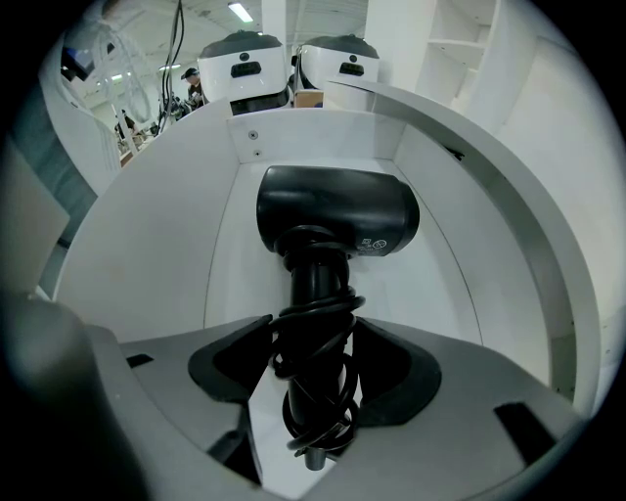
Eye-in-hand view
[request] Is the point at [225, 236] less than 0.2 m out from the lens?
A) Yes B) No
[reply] A
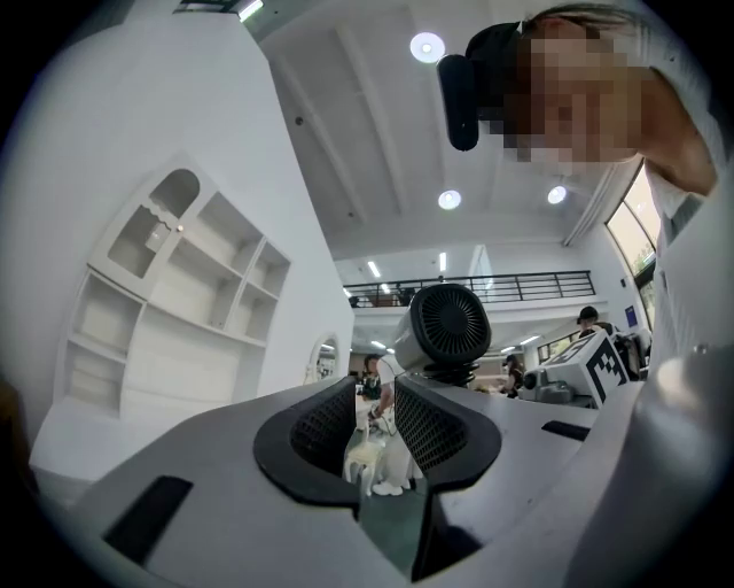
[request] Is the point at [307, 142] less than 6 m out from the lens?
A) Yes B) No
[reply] A
